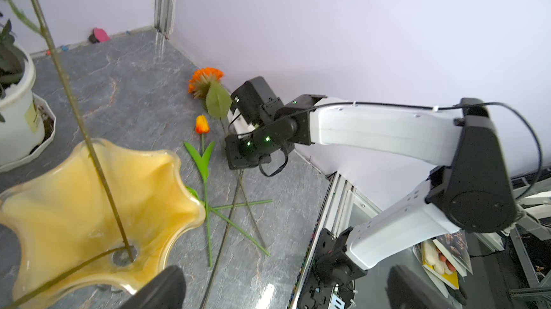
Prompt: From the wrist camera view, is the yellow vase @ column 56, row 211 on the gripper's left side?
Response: yes

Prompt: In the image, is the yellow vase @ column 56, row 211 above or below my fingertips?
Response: above

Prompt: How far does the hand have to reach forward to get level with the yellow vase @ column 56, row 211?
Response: 3.8 in

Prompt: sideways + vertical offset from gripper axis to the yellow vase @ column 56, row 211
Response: 8.4 in left / 1.9 in down

